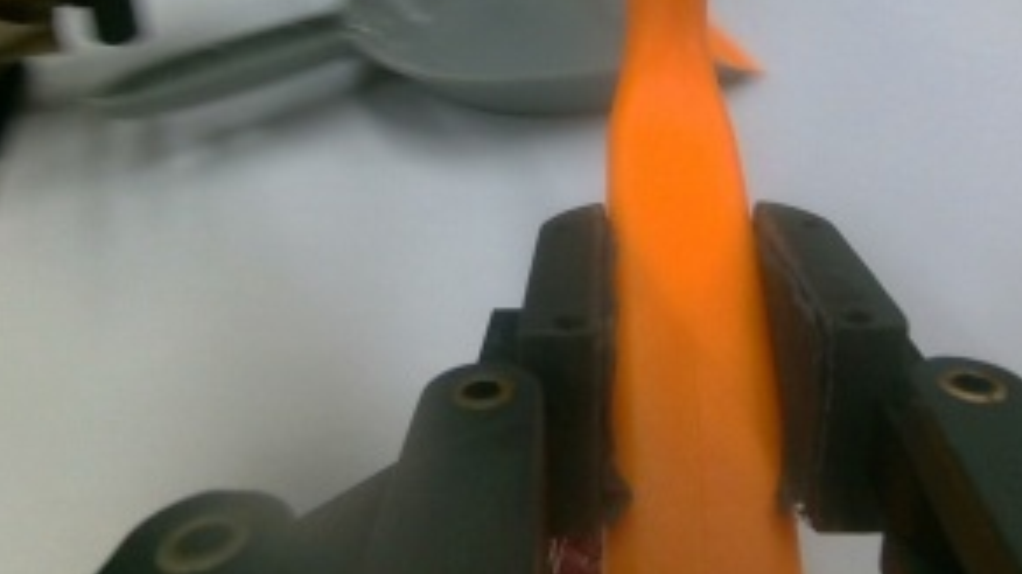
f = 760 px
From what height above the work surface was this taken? 18.7 centimetres
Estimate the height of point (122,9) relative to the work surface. 4.4 centimetres
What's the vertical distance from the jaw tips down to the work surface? 10.3 centimetres
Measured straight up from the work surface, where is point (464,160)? 0.0 centimetres
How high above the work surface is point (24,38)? 3.8 centimetres
